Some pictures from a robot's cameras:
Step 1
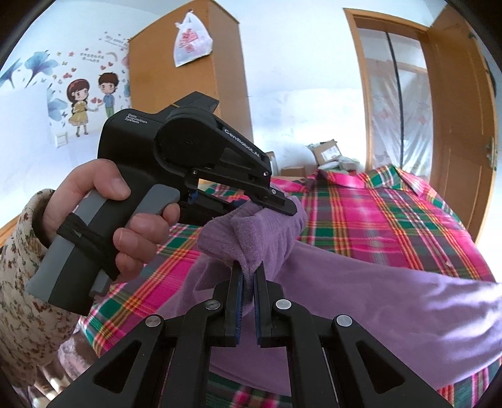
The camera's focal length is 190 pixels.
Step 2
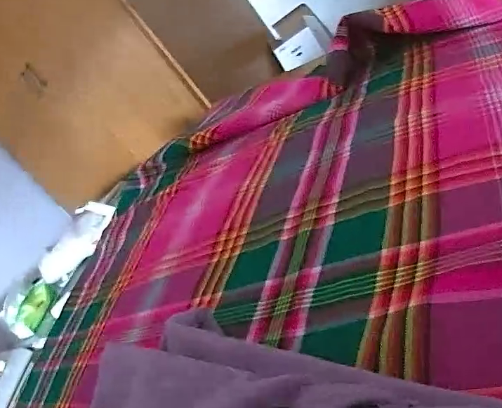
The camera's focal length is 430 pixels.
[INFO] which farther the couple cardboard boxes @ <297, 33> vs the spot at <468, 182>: The couple cardboard boxes @ <297, 33>
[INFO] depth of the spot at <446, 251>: 18.0 centimetres
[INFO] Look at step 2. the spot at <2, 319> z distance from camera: 122.9 centimetres
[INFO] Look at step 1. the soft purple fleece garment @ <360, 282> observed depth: 20.0 centimetres
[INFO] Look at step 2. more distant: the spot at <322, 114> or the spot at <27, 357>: The spot at <27, 357>
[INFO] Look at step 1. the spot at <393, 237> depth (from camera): 29.2 centimetres
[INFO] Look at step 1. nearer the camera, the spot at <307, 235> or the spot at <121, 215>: The spot at <121, 215>
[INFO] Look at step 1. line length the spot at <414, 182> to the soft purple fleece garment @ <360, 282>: 47.0 centimetres
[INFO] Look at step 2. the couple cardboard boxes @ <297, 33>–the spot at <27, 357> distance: 122.6 centimetres
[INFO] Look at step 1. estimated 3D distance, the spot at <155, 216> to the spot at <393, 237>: 37.9 centimetres
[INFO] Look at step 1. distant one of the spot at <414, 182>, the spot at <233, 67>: The spot at <233, 67>
